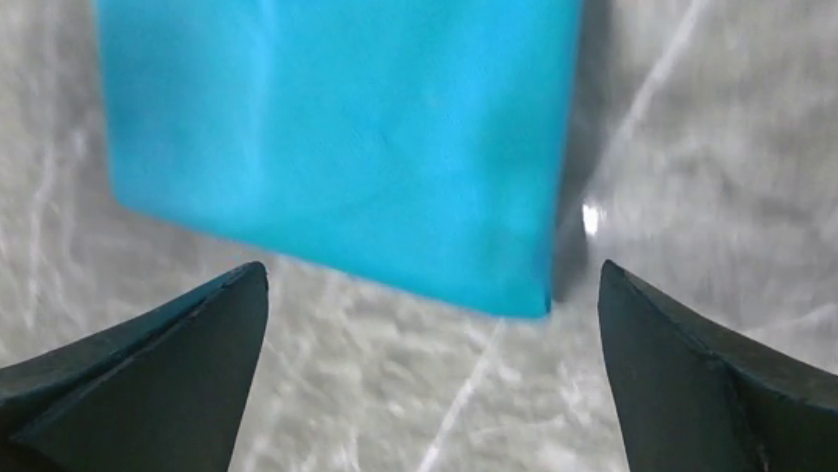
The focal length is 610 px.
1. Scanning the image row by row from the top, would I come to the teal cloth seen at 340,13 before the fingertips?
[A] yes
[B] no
A
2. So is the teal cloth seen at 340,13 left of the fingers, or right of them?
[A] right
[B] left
B
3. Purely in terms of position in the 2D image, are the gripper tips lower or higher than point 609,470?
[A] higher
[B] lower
A
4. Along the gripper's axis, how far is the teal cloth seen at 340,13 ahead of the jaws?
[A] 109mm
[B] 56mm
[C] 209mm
A
